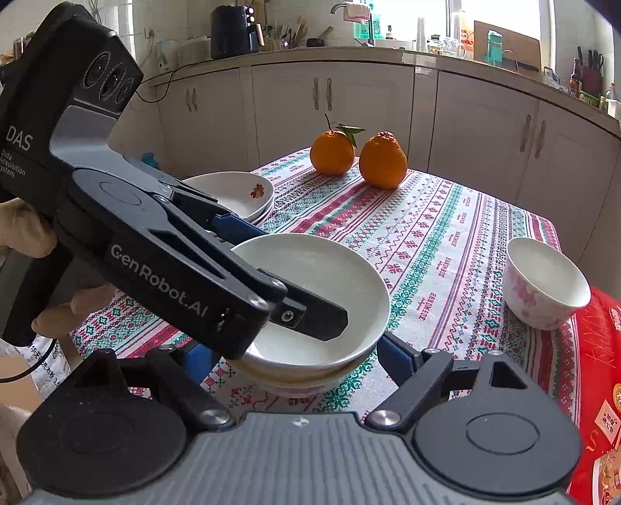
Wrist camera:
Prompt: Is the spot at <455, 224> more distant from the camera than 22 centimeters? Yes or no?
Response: yes

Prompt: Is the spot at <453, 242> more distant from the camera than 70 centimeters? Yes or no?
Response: no

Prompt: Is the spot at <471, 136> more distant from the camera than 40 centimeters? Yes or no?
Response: yes

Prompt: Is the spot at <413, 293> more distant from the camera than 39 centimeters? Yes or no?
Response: no

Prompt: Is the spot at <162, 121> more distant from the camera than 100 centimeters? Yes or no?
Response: yes

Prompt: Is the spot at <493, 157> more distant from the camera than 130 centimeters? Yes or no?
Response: no

